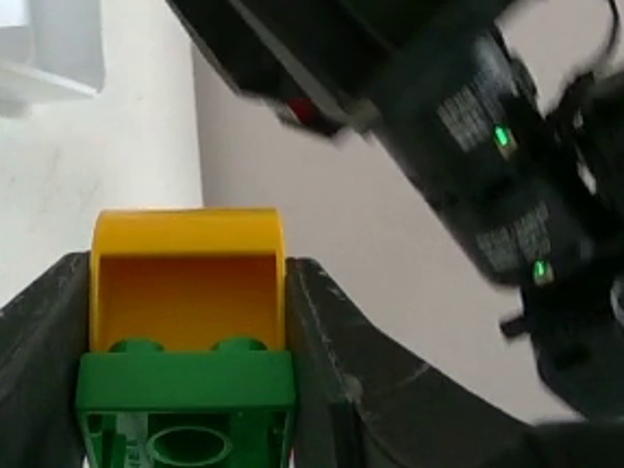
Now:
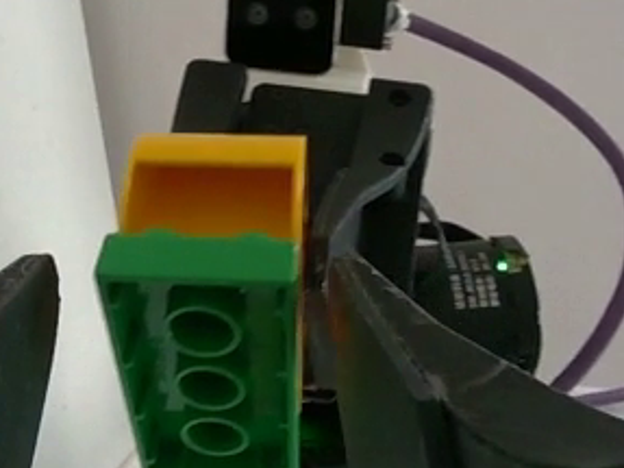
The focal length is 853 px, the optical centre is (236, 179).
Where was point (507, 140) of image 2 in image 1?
hidden
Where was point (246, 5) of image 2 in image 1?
moved
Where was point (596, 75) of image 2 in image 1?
out of view
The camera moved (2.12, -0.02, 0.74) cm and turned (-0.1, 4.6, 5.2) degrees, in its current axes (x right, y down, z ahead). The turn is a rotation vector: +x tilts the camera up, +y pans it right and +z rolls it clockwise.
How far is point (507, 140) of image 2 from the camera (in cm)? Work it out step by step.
In image 1: hidden, so can't triangulate
Depth by eye ≈ 84.0 cm
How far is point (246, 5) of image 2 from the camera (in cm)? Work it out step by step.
In image 1: it moved, so can't triangulate
Depth by eye ≈ 31.1 cm
